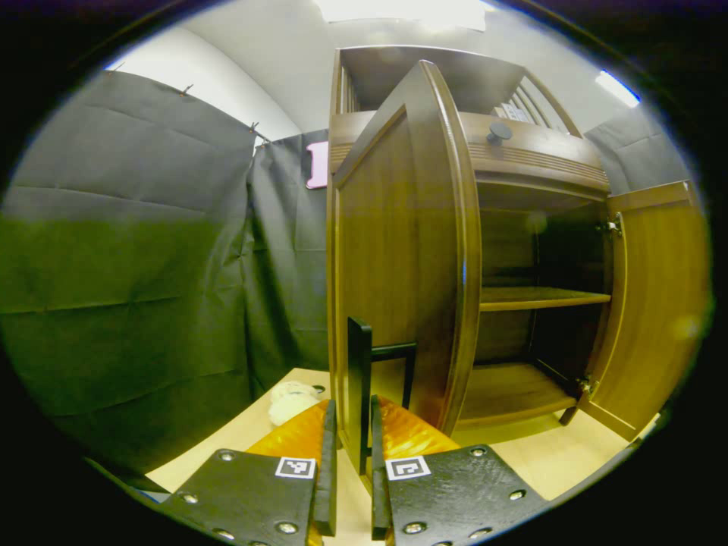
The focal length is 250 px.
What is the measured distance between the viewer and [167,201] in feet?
2.526

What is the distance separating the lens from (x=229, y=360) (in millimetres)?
1024

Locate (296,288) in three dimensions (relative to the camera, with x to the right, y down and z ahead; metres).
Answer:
(-0.351, 0.092, 1.234)

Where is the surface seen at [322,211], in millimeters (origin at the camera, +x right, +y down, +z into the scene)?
(-216, -370, 1239)

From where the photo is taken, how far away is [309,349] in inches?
48.25

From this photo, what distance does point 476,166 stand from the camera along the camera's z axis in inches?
14.09

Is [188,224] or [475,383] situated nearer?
[475,383]

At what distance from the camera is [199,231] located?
0.954 metres

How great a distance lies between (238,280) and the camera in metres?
1.171

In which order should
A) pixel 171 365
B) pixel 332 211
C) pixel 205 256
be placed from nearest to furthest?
pixel 332 211
pixel 171 365
pixel 205 256

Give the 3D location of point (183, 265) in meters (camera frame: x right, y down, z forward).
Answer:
(-0.794, -0.042, 0.856)

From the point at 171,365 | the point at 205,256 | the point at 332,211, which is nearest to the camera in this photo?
the point at 332,211

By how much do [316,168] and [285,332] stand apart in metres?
1.078

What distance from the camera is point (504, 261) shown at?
68.1 cm

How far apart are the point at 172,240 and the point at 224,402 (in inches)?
37.08

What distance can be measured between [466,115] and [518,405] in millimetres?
735

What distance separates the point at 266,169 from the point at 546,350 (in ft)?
5.562

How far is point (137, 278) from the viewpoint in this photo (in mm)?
630

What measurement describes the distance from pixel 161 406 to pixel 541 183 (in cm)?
147.3

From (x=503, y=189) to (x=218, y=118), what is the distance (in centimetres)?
157.3

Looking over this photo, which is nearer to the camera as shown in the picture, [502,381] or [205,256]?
[502,381]

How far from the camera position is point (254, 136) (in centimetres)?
134.2

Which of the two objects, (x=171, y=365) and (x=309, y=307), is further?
(x=309, y=307)
